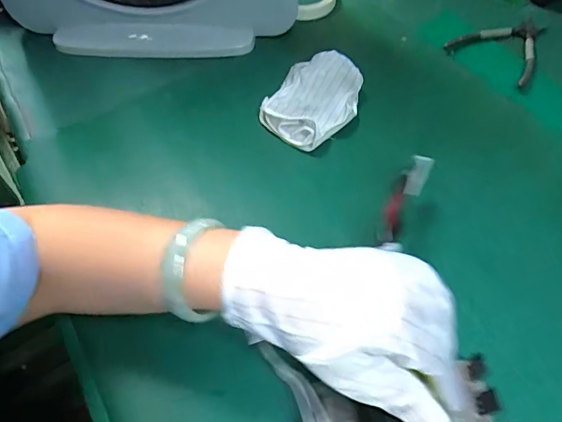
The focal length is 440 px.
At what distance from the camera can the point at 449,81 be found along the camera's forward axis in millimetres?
530

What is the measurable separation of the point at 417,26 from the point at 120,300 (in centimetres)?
50.6

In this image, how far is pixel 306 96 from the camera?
1.569 feet

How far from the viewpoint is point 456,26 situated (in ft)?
1.889

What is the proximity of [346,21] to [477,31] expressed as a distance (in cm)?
16.9

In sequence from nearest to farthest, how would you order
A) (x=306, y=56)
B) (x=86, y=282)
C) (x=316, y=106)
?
(x=86, y=282) < (x=316, y=106) < (x=306, y=56)

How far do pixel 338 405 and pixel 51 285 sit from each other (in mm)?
222

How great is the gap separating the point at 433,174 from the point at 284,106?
171mm

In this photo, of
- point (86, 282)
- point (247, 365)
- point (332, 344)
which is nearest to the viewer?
point (332, 344)

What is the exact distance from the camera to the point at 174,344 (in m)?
0.346

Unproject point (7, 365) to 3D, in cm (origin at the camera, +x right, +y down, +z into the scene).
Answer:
(-37.0, 20.9, 59.3)

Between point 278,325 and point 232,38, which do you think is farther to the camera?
point 232,38

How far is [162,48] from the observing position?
1.807ft

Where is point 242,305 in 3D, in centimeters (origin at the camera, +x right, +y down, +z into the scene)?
(-2.3, 5.6, 25.9)

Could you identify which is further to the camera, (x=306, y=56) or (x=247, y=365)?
(x=306, y=56)

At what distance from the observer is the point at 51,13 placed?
0.540 m

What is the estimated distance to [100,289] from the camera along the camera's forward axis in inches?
12.13

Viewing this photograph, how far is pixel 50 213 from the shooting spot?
311 mm

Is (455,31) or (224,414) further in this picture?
(455,31)

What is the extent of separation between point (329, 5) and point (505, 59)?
0.793ft

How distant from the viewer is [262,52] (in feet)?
1.789

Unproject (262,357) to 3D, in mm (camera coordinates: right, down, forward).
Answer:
(-14, 112, 336)

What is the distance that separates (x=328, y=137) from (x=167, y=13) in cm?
25.8
